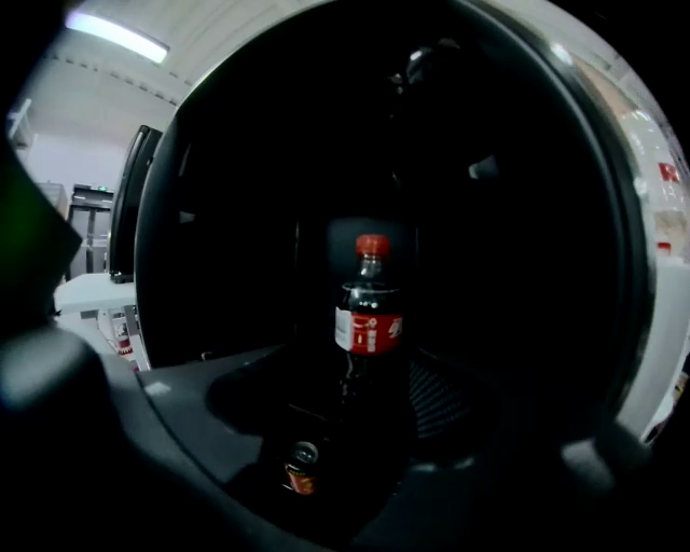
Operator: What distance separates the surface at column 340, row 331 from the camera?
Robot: The camera is 12.9 centimetres from the surface at column 340, row 331.
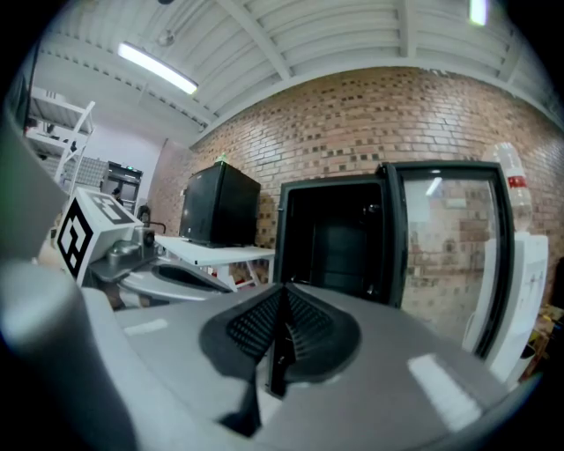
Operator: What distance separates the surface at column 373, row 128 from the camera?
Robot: The camera is 69.3 centimetres from the surface at column 373, row 128.
